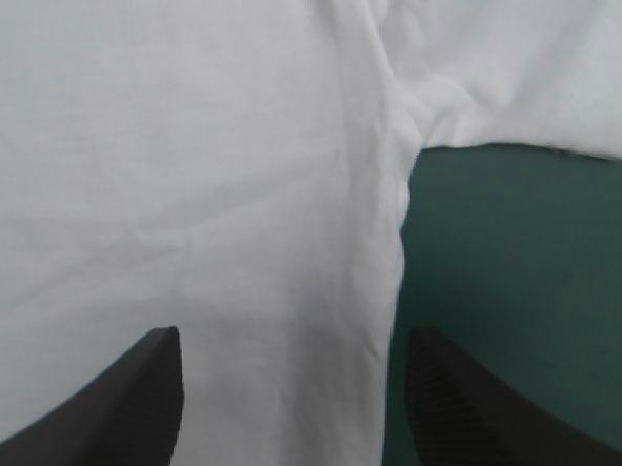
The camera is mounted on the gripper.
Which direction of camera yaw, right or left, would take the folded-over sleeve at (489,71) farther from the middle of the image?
Left.
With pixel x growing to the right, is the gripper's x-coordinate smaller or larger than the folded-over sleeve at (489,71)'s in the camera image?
Smaller.
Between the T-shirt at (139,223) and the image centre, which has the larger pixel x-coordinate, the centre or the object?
The centre.
